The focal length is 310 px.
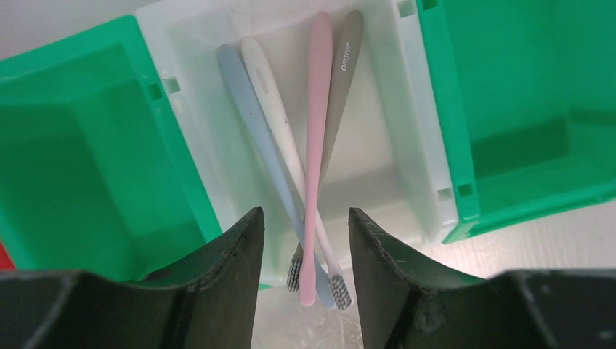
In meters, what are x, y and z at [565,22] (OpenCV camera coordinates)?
(0.158, -0.095, 0.191)

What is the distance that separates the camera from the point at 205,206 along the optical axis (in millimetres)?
160

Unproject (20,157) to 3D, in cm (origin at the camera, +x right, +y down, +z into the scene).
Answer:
(-17.5, -1.1, 18.7)

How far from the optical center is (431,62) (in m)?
0.137

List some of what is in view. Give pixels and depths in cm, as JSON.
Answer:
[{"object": "white bin", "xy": [378, 145], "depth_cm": 22.3}, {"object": "pink toothbrush", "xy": [317, 145], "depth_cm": 19.2}]

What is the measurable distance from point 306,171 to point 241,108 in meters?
0.058

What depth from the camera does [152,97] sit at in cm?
14.6

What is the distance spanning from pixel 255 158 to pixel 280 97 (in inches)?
1.68

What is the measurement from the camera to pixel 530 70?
20.6 centimetres

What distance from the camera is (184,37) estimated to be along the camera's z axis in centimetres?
15.5

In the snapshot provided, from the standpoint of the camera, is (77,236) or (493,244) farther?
(493,244)

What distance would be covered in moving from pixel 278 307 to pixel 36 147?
209 millimetres

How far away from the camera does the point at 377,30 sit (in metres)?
0.173

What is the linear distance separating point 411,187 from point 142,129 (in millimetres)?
194

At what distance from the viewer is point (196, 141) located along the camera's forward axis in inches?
5.96

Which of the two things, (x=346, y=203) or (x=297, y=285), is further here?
(x=346, y=203)

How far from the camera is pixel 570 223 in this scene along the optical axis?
23.6cm

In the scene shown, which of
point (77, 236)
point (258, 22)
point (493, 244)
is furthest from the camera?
point (493, 244)
